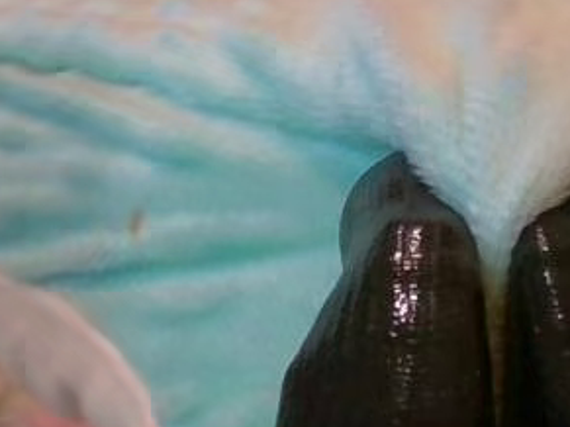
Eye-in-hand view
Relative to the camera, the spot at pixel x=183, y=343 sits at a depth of 4.8 inches.
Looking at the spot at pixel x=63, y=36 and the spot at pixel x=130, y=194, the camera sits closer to the spot at pixel x=130, y=194.
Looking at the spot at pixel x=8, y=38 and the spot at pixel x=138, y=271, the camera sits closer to the spot at pixel x=138, y=271.
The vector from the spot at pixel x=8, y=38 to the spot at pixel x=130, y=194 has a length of 2.5 inches.
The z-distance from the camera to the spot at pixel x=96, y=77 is 6.1 inches.
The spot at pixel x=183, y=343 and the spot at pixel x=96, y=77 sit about 2.3 inches from each other.
